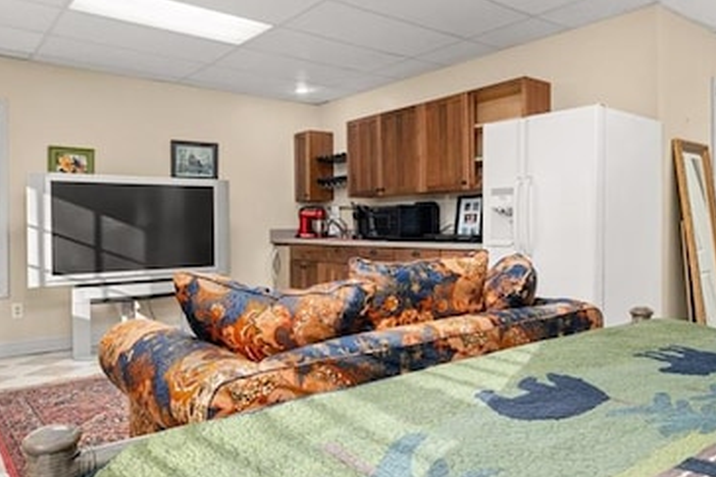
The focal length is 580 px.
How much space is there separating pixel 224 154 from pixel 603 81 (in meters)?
3.81

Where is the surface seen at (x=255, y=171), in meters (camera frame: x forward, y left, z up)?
(6.36, 1.10, 0.73)

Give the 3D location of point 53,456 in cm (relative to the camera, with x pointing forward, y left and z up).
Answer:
(96, 48, -35)

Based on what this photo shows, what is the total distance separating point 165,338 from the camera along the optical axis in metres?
1.64

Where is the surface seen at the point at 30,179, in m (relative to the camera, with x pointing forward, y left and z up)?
(4.81, 2.63, 0.48)

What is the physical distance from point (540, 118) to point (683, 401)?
2.79m

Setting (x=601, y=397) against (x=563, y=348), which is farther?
(x=563, y=348)

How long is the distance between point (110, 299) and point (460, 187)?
3.10 metres

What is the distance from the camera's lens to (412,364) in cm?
148

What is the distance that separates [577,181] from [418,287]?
212 centimetres

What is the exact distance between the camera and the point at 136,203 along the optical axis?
522cm

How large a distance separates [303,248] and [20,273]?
251 centimetres

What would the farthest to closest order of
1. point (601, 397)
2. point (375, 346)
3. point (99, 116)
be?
point (99, 116), point (375, 346), point (601, 397)

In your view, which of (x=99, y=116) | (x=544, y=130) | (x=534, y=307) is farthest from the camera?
(x=99, y=116)

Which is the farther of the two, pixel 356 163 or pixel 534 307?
pixel 356 163

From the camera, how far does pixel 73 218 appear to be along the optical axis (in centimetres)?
493

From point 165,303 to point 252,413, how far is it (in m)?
4.83

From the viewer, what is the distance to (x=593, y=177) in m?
3.35

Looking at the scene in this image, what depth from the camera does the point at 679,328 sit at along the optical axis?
1.88m

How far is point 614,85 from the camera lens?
3.96 metres

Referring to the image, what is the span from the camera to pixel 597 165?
334 cm

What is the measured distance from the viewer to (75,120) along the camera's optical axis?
5307 mm

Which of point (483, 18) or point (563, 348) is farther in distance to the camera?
point (483, 18)
